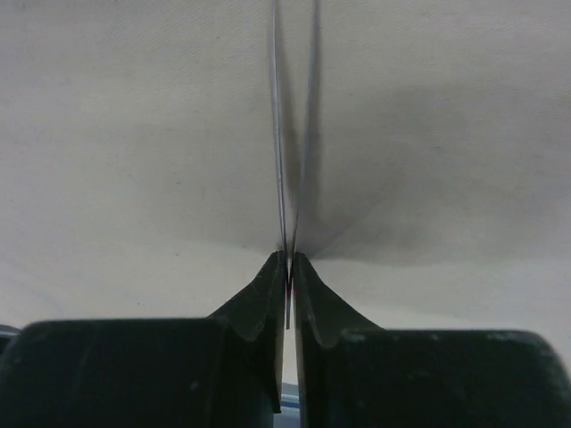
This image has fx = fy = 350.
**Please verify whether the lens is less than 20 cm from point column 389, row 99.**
yes

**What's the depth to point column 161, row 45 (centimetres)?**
Point column 161, row 45 sits 9.8 cm from the camera.

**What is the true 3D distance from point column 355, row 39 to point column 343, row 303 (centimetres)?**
Straight-line distance, point column 355, row 39 to point column 343, row 303: 6.7 cm.

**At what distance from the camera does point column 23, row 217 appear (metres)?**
The depth of point column 23, row 217 is 0.170 m.

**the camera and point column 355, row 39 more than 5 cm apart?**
yes

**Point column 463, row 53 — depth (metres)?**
The range from the camera to point column 463, row 53 is 0.086 m.

